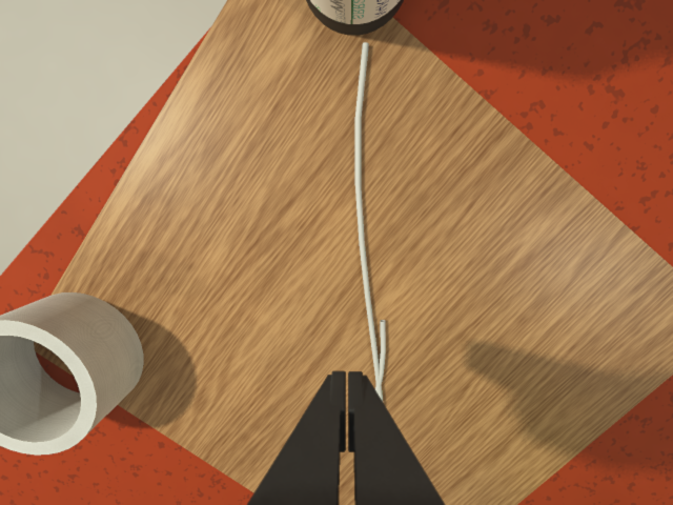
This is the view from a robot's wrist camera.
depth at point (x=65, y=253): 23.5 cm
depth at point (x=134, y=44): 89.9 cm
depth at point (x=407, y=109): 20.4 cm
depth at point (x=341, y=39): 19.6 cm
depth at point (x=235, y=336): 24.4 cm
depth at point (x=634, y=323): 23.0 cm
